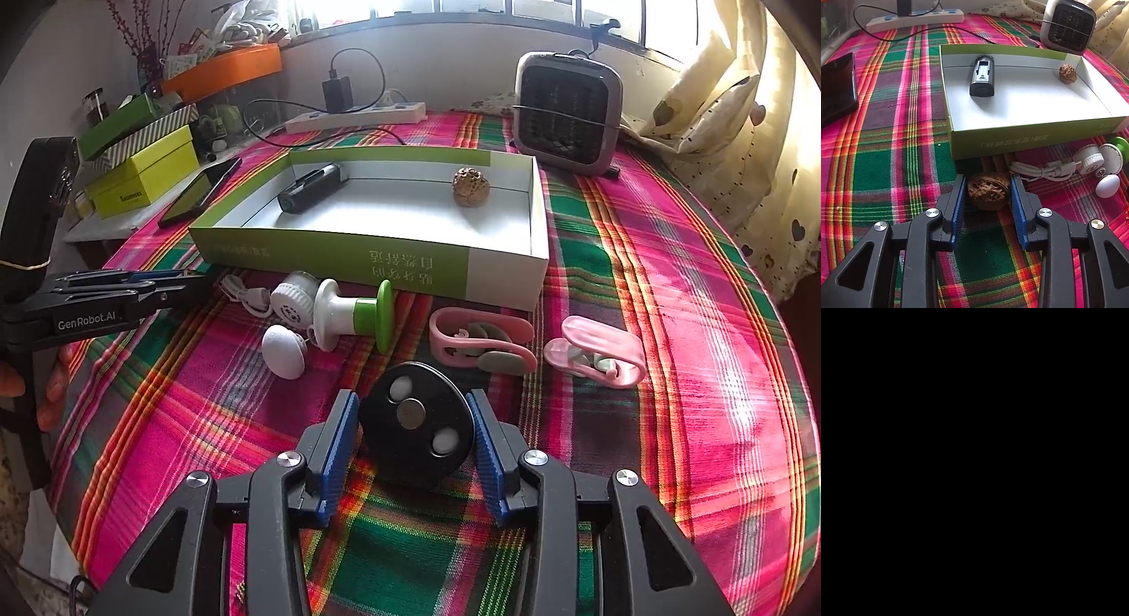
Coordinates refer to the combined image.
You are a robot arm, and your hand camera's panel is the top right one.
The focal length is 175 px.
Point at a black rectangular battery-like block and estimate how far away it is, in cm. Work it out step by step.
Location: (982, 79)
Opposite edges: (972, 76), (994, 76)
Size in pixels = 994 - 972 = 22 px
True size ≈ 2.4 cm
Distance from the camera = focal length · true size / size in pixels = 175 · 2.4 / 22 = 19.1 cm
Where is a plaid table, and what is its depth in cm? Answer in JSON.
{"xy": [880, 169], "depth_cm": 12.3}
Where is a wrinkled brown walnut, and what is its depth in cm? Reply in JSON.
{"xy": [988, 194], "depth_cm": 10.6}
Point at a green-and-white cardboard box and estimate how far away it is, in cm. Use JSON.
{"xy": [1033, 138], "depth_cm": 14.0}
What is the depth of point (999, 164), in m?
0.144
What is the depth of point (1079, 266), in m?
0.092
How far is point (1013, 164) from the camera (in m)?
0.136
